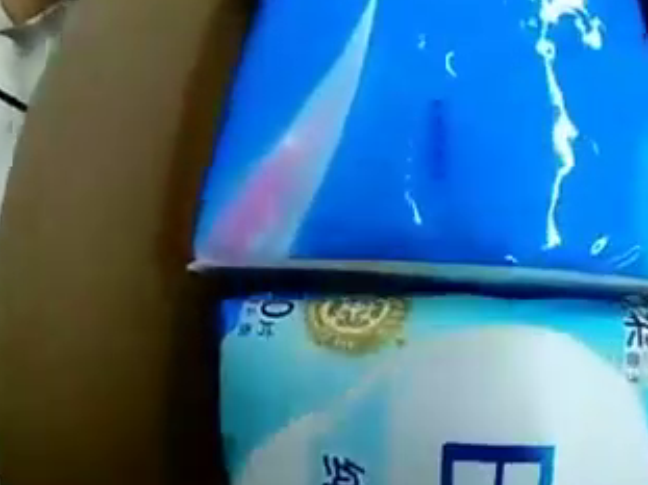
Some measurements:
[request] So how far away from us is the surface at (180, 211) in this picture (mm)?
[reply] Approximately 102 millimeters
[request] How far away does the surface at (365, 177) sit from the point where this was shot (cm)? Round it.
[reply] Approximately 7 centimeters
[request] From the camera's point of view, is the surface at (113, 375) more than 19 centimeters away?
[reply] No
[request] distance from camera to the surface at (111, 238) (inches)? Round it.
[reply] Approximately 3 inches
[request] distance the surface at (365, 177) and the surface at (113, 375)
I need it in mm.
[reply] Approximately 62 millimeters
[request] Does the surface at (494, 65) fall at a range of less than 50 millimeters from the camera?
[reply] No
